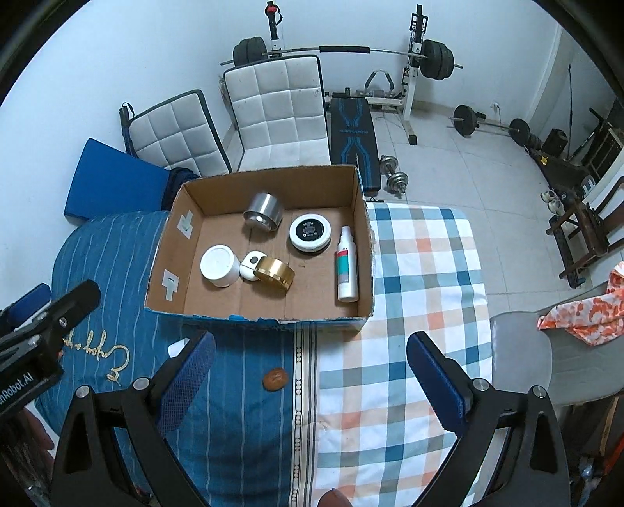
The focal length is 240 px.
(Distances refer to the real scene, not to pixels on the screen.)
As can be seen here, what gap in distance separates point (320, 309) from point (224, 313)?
0.548ft

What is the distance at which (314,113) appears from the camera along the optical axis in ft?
2.888

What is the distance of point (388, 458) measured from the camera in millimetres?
277

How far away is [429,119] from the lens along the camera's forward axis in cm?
167.4

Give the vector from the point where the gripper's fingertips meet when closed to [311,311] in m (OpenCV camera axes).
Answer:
(0.002, 0.040, 0.257)

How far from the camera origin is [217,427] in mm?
320

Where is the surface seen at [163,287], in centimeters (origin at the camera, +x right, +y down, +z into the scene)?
(-24.8, 3.8, 35.5)

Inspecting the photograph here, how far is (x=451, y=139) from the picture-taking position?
1.557 meters

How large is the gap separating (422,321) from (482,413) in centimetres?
34.6

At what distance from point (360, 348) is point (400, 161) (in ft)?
4.889

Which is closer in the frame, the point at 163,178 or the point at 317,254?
the point at 317,254

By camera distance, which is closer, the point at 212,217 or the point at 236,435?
the point at 236,435

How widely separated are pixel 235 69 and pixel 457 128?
1896 millimetres

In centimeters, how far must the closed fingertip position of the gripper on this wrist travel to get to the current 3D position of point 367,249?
22.0

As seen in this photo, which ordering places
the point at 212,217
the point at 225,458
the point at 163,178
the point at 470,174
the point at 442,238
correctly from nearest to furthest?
the point at 225,458, the point at 442,238, the point at 212,217, the point at 163,178, the point at 470,174

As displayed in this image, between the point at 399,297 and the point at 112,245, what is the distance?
0.690 meters

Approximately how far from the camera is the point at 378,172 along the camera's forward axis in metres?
1.280

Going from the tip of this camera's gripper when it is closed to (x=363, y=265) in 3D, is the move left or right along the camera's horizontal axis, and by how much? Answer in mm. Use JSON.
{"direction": "right", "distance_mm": 76}

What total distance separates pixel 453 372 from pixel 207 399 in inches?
15.89

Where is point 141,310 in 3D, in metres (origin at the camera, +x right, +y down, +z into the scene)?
(-0.359, 0.098, 0.415)

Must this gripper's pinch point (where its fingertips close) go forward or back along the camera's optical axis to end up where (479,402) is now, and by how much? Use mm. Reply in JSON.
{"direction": "back", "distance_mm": 75}

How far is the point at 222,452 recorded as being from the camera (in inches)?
11.79

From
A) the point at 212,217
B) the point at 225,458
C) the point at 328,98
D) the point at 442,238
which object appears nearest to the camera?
the point at 225,458

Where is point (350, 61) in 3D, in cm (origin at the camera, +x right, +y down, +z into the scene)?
(31.5, -158.4, 135.6)

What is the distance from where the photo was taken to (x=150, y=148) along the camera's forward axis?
2.548ft

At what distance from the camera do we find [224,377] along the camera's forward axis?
0.358 m

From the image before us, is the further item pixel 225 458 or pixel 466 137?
pixel 466 137
